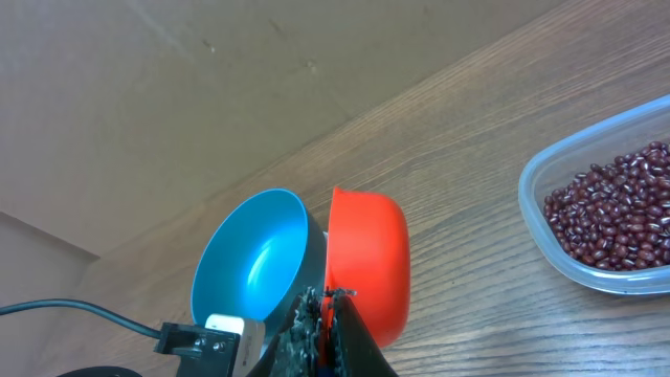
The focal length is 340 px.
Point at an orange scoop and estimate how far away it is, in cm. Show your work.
Pixel: (369, 237)
Opposite edges: (326, 265), (409, 270)
Span in the image = √((409 − 326)² + (270 − 265)²) = 83 px
Actual span ≈ 2.7 cm
Distance from the camera = focal length × actual span / span in the image = 340 × 2.7 / 83 = 11.1 cm
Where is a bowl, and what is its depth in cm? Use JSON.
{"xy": [622, 134], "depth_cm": 24.4}
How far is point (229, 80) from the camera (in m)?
0.52
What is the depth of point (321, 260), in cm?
33.6
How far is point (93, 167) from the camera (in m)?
0.65
